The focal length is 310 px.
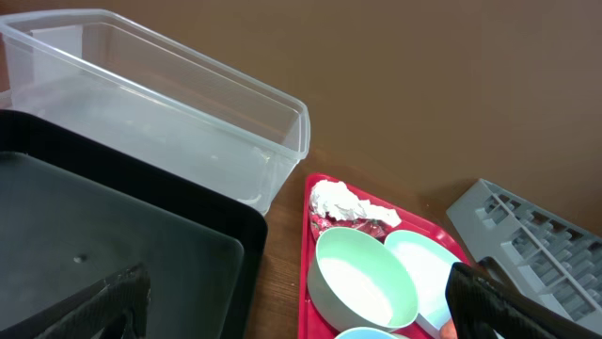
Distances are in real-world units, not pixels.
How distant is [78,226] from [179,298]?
108 mm

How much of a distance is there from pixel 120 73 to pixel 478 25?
0.584m

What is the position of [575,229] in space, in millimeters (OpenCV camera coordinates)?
(621, 133, 686)

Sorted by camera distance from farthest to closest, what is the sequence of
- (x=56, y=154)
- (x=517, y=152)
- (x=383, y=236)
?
1. (x=517, y=152)
2. (x=383, y=236)
3. (x=56, y=154)

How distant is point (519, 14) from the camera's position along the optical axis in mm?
502

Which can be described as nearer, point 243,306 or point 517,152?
point 243,306

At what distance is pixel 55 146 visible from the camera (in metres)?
0.291

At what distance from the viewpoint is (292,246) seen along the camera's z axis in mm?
362

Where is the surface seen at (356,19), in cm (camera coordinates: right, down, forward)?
(9.4, -25.7, 51.6)

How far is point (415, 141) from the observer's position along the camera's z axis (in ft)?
2.039

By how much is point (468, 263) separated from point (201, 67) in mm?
530

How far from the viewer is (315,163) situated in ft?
1.886

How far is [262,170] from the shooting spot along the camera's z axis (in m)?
0.340

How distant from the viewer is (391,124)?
0.606 m

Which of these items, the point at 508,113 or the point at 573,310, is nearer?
the point at 573,310

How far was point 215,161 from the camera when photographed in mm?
329

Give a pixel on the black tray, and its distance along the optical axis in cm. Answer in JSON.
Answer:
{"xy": [112, 234], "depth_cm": 26.6}

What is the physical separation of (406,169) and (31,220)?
605 millimetres
